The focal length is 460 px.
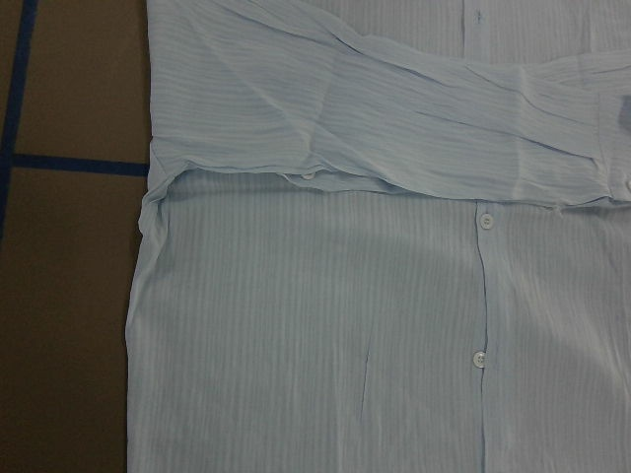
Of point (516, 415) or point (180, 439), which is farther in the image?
point (516, 415)

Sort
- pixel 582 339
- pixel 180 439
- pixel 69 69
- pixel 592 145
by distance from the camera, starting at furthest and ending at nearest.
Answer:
1. pixel 592 145
2. pixel 582 339
3. pixel 69 69
4. pixel 180 439

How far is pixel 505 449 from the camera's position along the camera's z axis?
1.149ft

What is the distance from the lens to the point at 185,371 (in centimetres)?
32.2

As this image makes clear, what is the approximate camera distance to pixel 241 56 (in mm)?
367

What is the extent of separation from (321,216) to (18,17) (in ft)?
0.897

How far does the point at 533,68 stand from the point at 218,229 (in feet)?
1.038

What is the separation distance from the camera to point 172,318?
1.070ft

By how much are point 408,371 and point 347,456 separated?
76 millimetres

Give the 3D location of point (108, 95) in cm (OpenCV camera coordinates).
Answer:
(-15.6, -10.8, 34.5)

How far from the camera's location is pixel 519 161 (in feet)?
1.290

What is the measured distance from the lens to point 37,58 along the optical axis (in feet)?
1.115

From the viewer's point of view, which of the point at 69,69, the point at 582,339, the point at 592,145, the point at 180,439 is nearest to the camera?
the point at 180,439

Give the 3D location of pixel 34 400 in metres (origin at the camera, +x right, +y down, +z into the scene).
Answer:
(-0.187, 0.107, 0.303)

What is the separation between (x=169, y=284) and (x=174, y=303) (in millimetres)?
14

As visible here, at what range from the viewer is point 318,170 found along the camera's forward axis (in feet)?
1.181

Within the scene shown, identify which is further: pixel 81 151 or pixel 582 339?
pixel 582 339

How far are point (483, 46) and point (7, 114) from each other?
0.390m

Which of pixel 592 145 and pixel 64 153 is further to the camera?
pixel 592 145

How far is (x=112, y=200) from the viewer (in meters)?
0.333

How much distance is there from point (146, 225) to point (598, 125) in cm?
40.0

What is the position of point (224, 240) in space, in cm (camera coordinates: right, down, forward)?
(-6.8, 0.1, 34.1)

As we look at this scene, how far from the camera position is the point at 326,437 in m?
0.331
